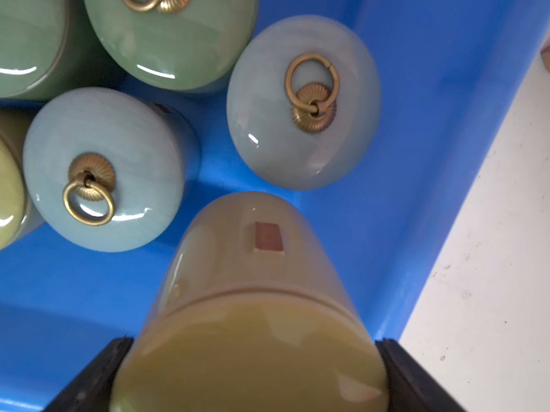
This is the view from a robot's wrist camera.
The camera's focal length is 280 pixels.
What's the grasp width for the tea canister at (x=304, y=86) in metres?
About 0.076 m across.
What's the depth to the tea canister at (x=304, y=86) in metres?
Around 0.129 m.
